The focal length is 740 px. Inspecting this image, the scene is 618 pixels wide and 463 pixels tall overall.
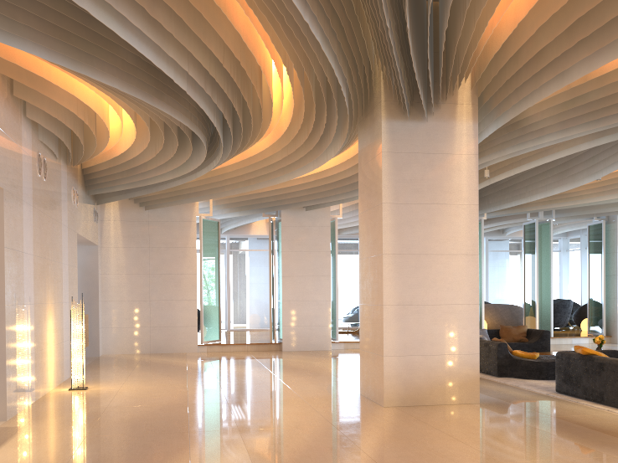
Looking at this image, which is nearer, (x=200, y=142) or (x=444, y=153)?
(x=444, y=153)

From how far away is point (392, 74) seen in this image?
8.73 metres

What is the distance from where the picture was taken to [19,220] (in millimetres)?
9227

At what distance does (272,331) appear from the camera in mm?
19209

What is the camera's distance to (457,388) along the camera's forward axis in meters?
9.10

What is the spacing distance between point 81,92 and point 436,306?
17.4ft

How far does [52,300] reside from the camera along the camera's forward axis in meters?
11.3

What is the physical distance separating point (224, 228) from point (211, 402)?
1525cm

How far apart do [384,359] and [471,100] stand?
342 cm

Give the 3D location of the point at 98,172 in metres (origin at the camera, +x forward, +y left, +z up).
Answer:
(14.91, 4.14, 1.14)

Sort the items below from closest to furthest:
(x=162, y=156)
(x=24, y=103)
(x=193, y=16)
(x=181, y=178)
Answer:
(x=193, y=16), (x=24, y=103), (x=162, y=156), (x=181, y=178)

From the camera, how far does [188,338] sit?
18274 mm

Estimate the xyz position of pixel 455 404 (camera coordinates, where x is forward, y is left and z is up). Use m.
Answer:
(9.05, -1.83, -2.15)

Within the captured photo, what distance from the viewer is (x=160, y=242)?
60.3ft

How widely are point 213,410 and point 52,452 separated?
259cm

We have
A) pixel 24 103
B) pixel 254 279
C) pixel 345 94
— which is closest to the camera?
pixel 345 94

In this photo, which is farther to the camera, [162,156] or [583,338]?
[583,338]

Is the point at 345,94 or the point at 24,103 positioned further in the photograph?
the point at 24,103

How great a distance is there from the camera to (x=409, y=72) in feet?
27.2

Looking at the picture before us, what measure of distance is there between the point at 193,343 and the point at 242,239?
8241 millimetres

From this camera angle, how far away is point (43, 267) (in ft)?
35.1

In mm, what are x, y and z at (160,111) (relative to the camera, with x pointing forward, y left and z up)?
(9112, 1775, 1419)

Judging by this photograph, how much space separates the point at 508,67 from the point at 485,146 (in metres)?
3.60
